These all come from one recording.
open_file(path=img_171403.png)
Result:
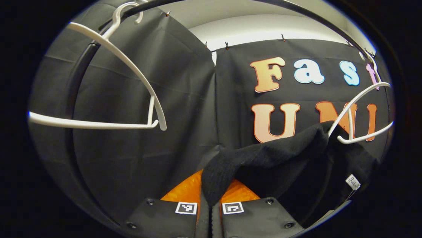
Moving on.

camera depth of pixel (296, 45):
24.0 inches
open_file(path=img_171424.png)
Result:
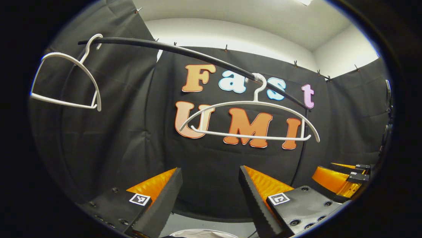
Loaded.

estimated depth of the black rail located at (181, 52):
8.4 inches
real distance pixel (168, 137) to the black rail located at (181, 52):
37.6 inches
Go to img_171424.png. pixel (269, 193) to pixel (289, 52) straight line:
63.8 inches
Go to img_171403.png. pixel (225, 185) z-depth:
4.0 inches
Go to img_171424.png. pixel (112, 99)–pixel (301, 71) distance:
64.3 inches
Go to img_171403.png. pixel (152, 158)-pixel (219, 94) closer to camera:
Pixel (152, 158)
